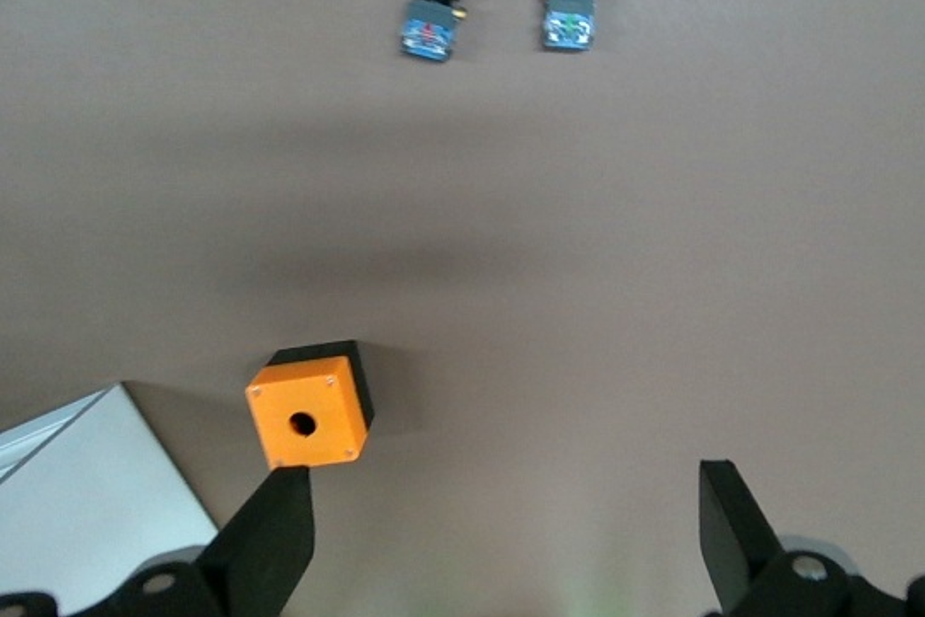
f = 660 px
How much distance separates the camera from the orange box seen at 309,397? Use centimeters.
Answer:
The camera is separated from the orange box seen at 309,397 by 51.1 cm.
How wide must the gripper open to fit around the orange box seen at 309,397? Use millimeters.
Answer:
The true width of the orange box seen at 309,397 is 91 mm.
